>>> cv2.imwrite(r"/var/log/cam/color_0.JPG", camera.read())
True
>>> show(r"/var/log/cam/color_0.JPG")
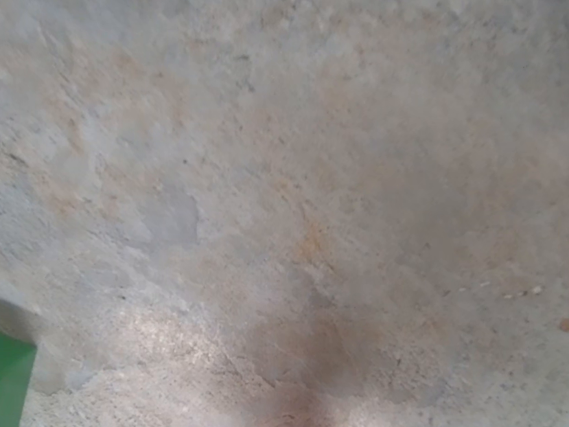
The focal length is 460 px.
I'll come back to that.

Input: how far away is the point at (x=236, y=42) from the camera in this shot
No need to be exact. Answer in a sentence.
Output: In camera coordinates, the point at (x=236, y=42) has a depth of 0.12 meters.
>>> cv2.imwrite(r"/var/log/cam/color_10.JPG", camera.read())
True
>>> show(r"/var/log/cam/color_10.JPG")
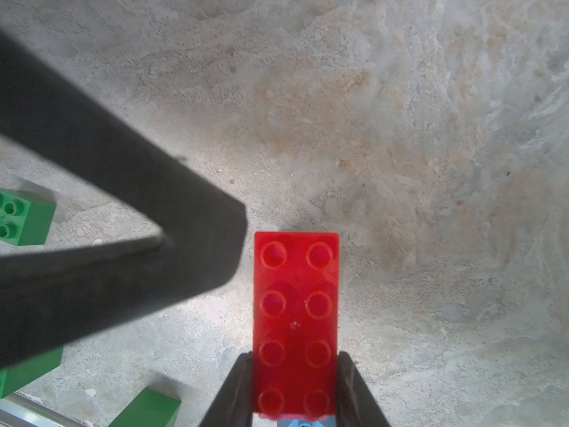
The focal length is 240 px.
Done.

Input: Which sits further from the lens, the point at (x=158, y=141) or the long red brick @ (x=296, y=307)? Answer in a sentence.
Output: Of the long red brick @ (x=296, y=307) and the point at (x=158, y=141), the more remote from the camera is the point at (x=158, y=141).
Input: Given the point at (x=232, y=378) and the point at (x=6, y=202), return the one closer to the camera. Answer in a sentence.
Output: Between the point at (x=232, y=378) and the point at (x=6, y=202), the lens is nearest to the point at (x=232, y=378).
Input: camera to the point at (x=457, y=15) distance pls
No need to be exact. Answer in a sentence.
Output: The distance between the lens and the point at (x=457, y=15) is 0.19 meters.
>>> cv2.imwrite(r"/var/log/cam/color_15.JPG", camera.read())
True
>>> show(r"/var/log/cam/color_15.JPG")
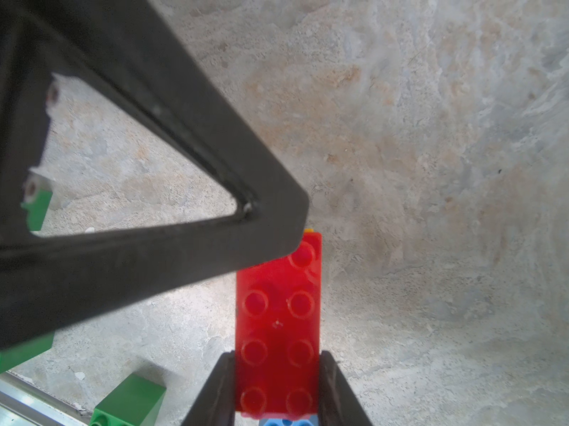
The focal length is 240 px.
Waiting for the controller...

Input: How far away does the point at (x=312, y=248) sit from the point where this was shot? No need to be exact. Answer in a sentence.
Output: Along the camera's viewing axis, the point at (x=312, y=248) is 0.09 meters out.
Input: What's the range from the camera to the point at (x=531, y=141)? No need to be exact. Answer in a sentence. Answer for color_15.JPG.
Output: From the lens, the point at (x=531, y=141) is about 0.19 meters away.
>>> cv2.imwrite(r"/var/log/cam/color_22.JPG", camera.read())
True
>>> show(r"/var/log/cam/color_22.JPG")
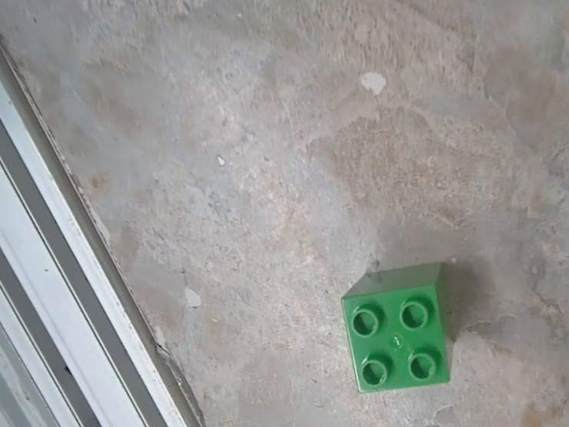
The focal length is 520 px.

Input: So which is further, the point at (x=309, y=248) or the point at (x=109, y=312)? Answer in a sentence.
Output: Comparing the point at (x=309, y=248) with the point at (x=109, y=312), the object at greater depth is the point at (x=109, y=312).
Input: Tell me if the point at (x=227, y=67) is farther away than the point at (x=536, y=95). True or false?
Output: true
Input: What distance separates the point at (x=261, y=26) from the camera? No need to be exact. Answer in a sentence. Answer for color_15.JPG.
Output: The z-distance from the camera to the point at (x=261, y=26) is 0.20 meters.
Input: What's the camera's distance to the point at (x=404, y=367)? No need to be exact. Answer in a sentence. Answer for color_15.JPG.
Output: The camera depth at the point at (x=404, y=367) is 0.18 meters.
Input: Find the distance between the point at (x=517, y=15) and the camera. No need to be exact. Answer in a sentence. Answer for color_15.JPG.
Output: The camera sees the point at (x=517, y=15) at a depth of 0.20 meters.
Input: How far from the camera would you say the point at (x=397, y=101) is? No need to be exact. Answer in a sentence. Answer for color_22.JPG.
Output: The z-distance from the camera to the point at (x=397, y=101) is 0.20 meters.
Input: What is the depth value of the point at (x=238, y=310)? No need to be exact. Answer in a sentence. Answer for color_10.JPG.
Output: The z-distance from the camera to the point at (x=238, y=310) is 0.19 meters.
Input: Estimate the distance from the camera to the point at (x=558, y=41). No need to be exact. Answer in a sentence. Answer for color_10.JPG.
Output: The distance from the camera to the point at (x=558, y=41) is 0.18 meters.
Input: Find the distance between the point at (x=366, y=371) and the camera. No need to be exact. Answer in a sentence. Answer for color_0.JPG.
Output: Along the camera's viewing axis, the point at (x=366, y=371) is 0.12 meters out.
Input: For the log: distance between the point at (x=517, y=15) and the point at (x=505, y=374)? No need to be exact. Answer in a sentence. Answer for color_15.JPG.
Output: Measured in 3D, the distance from the point at (x=517, y=15) to the point at (x=505, y=374) is 0.26 meters.
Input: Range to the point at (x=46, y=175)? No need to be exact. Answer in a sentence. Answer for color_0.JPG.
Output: The depth of the point at (x=46, y=175) is 0.12 meters.
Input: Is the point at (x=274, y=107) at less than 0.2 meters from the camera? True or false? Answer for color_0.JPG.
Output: true
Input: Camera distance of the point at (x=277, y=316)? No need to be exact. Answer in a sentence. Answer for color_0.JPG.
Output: The distance from the camera to the point at (x=277, y=316) is 0.12 meters.
